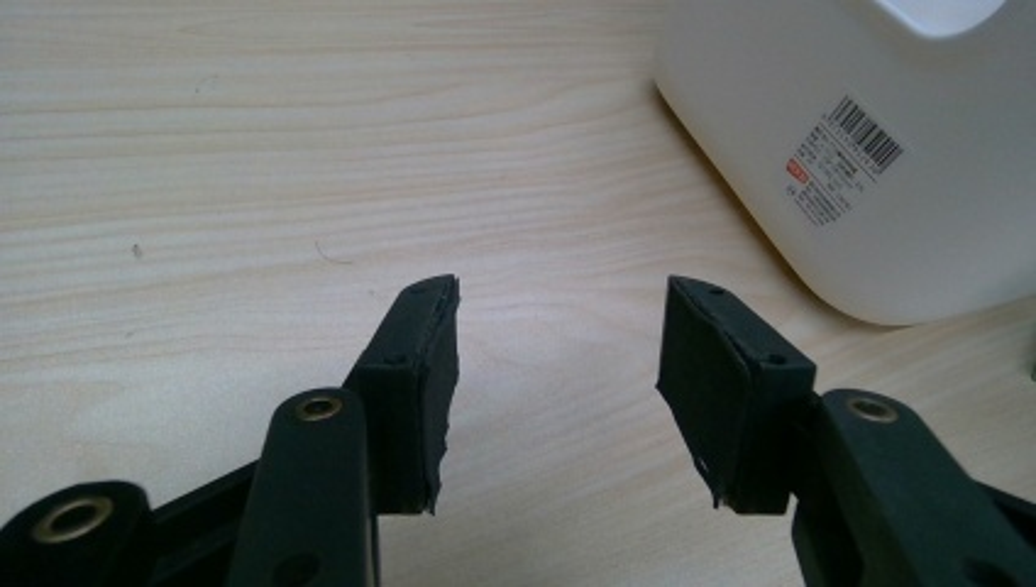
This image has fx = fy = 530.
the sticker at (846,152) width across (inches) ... 1.3
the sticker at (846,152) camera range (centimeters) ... 15.7
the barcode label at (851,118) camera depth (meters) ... 0.153
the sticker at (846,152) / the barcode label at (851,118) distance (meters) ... 0.010
